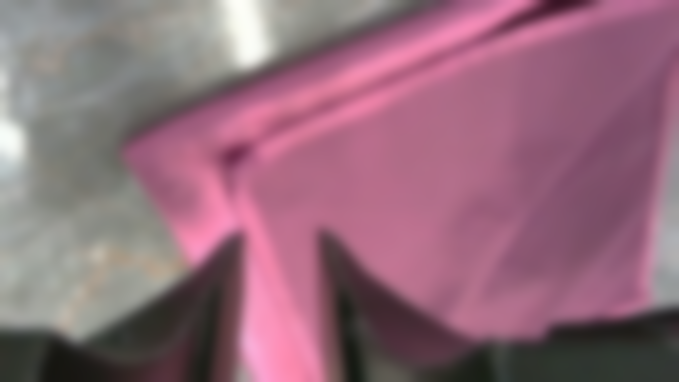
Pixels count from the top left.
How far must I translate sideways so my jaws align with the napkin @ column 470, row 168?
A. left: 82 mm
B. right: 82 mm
B. right: 82 mm
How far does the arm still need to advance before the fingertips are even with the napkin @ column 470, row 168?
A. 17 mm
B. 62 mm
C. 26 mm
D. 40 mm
B. 62 mm
